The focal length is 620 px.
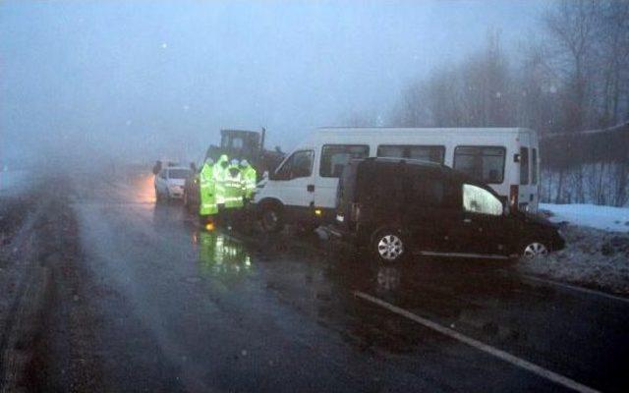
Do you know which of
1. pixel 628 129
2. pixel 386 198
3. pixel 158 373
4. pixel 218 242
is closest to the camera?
pixel 158 373

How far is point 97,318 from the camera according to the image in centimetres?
679

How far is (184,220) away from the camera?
17812 mm

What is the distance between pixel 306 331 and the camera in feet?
21.1

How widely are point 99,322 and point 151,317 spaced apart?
0.55 meters

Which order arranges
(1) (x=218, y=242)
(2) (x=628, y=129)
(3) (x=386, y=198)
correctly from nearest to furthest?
1. (3) (x=386, y=198)
2. (1) (x=218, y=242)
3. (2) (x=628, y=129)

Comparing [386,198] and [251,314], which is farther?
[386,198]

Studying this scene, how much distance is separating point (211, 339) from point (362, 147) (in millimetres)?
8623

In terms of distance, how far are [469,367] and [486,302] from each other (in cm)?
292

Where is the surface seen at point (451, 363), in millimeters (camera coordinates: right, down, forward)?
(1221, 1484, 5512)

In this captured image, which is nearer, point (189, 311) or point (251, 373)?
point (251, 373)

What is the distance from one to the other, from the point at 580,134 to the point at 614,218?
16.6 meters

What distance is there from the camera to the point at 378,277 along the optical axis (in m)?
9.72

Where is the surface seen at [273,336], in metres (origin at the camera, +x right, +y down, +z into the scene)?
(-0.41, 1.41, 6.24)

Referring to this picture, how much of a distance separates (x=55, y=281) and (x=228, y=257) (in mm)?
3243

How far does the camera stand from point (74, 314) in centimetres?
694

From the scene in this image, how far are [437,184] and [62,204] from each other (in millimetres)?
15794

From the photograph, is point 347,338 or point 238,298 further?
point 238,298

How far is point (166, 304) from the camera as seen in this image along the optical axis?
24.8ft

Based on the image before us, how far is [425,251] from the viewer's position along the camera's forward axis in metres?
11.2

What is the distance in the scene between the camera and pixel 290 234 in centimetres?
1555

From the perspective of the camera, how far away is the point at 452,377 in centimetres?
513

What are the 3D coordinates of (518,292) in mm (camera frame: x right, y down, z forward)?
(2918, 1371, 8852)
